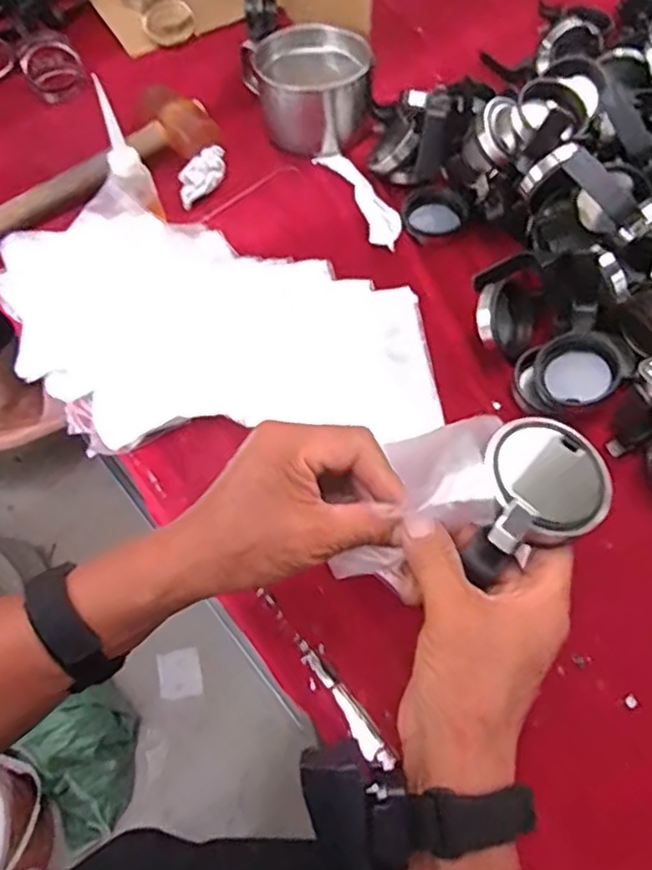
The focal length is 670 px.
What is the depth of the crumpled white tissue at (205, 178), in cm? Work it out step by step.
Edge pixels: (220, 146), (186, 210)
Physical size ~ 8.1 cm
Apparent size = sqrt((220 - 186)**2 + (210 - 146)**2) = 72 px
Distance from the camera = focal length * physical size / apparent size = 670 * 8.1 / 72 = 75.4 cm
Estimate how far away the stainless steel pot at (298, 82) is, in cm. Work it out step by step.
Edge pixels: (308, 23), (308, 158)
Physical size ~ 15.8 cm
Apparent size = 158 - 23 = 135 px
Distance from the camera = focal length * physical size / apparent size = 670 * 15.8 / 135 = 78.4 cm
